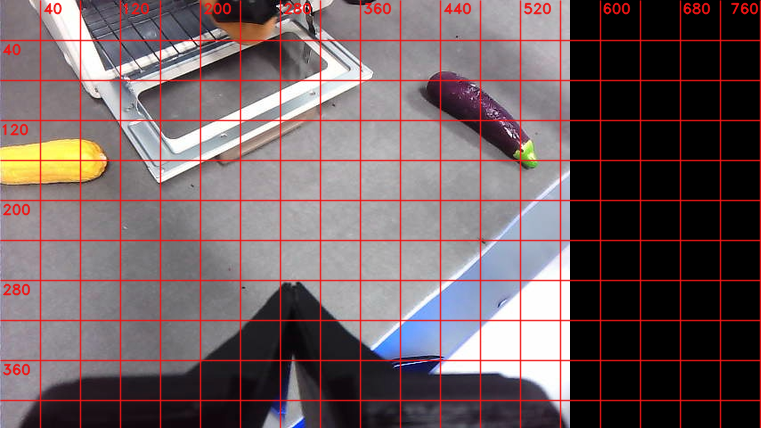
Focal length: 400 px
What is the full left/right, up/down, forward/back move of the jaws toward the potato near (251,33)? 4.1cm left; 9.9cm up; 34.0cm forward
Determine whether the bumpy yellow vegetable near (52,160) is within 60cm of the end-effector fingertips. Yep
